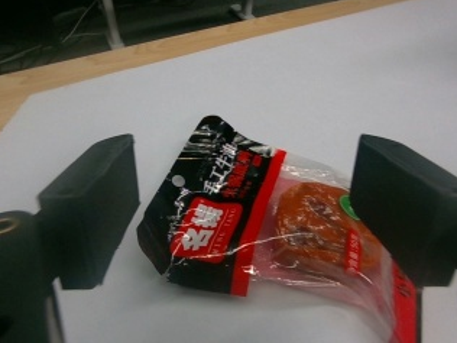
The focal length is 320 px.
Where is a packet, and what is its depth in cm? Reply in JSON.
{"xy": [249, 219], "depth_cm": 17.9}
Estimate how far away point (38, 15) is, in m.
1.35
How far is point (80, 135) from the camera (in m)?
0.24
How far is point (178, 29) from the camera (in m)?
1.73
